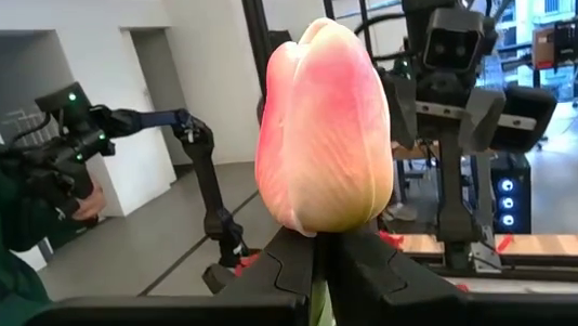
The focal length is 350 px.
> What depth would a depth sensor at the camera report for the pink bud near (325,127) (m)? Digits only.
0.08
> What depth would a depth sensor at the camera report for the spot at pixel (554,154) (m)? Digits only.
3.41
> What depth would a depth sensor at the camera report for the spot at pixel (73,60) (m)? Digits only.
3.49
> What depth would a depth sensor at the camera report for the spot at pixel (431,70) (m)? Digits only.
0.34
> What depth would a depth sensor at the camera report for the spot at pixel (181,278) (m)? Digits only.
2.68
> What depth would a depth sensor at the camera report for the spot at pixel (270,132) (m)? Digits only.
0.08
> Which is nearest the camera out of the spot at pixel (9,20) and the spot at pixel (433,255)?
spot at pixel (433,255)
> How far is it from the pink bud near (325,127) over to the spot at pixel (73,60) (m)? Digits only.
4.15
